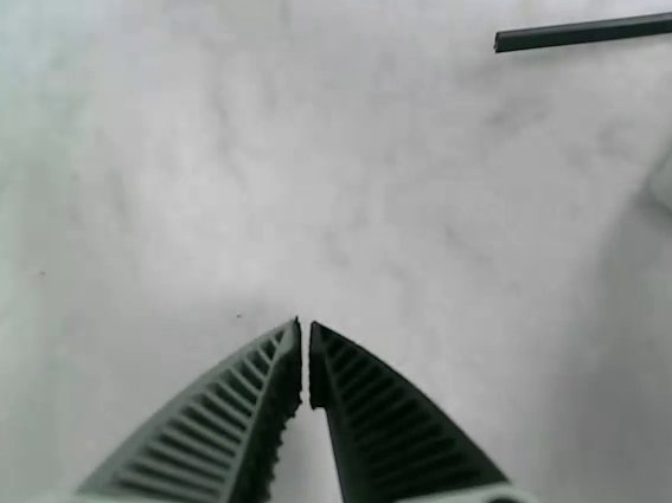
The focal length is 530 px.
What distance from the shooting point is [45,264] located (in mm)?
158

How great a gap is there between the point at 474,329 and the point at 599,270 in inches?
1.37

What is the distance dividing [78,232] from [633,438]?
0.522ft

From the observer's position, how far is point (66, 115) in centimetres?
16.5

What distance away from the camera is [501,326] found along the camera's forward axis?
13.9cm

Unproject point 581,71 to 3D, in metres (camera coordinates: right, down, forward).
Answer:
(0.067, -0.049, 0.146)

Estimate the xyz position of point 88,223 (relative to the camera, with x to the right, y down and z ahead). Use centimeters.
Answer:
(-7.3, -0.8, 15.9)

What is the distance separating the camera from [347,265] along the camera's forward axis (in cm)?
14.7

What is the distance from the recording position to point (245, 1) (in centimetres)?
16.2

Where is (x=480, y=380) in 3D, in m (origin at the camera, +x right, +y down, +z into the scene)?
(0.037, 0.033, 0.138)

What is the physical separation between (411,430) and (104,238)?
11.0 centimetres

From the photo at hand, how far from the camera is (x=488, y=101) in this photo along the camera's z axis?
14.8 cm

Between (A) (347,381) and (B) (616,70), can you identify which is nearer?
(A) (347,381)

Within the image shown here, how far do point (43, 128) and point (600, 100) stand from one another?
6.42 inches

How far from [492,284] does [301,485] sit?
0.236ft

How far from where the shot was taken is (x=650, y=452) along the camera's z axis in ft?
0.427

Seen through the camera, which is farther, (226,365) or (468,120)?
(468,120)

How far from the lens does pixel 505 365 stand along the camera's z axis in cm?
13.7

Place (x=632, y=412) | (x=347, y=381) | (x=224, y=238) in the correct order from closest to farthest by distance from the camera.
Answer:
1. (x=347, y=381)
2. (x=632, y=412)
3. (x=224, y=238)

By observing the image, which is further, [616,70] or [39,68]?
[39,68]

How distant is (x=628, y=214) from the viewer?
139 millimetres

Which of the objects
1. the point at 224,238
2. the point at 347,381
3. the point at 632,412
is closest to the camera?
the point at 347,381

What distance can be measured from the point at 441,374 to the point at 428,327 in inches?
0.49
